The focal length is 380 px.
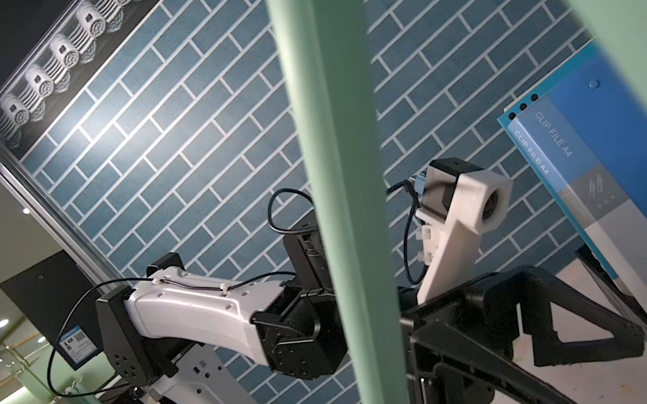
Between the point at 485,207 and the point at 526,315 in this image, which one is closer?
the point at 485,207

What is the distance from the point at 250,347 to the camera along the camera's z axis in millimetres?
359

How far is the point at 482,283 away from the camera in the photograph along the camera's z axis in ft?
0.789

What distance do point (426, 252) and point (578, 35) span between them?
2.028ft

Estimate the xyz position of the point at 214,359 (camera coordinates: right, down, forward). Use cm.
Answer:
(-12.8, 18.1, 49.9)

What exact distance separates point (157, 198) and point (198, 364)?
434 millimetres

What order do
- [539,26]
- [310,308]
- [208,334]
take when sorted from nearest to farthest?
[310,308]
[208,334]
[539,26]

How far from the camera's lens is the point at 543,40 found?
64.4 centimetres

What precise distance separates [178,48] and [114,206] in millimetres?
324

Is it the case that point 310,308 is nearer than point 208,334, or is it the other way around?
point 310,308

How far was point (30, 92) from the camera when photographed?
839 millimetres

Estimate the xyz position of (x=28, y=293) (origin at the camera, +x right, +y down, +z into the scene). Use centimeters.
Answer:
(-60.9, 18.2, 93.0)

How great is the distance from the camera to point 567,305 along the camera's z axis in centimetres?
22.4

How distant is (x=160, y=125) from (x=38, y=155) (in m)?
0.257

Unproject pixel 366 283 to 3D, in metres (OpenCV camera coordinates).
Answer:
(0.007, 0.012, 0.060)

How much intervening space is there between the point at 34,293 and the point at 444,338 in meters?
1.003

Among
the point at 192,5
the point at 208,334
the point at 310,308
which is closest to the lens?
the point at 310,308

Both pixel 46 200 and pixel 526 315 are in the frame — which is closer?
pixel 526 315

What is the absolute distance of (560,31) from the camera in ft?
2.083

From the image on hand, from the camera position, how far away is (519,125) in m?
0.378

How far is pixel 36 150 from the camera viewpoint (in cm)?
86.2

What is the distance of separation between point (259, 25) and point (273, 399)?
0.717 metres

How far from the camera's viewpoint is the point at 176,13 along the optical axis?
0.757m
